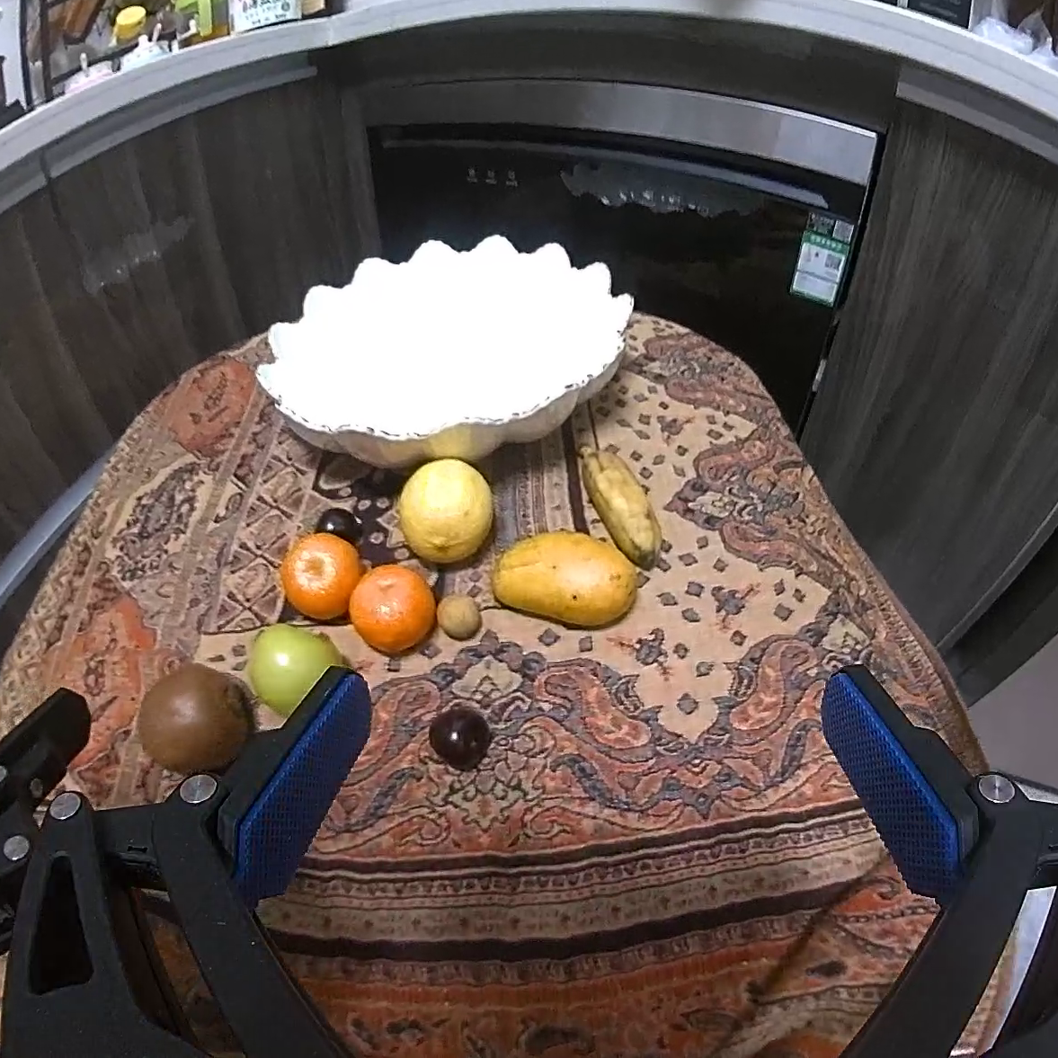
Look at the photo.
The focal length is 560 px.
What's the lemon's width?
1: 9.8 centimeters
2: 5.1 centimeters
2

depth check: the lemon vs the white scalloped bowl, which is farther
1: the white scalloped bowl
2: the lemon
1

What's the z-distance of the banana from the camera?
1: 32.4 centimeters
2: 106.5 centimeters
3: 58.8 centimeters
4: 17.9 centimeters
1

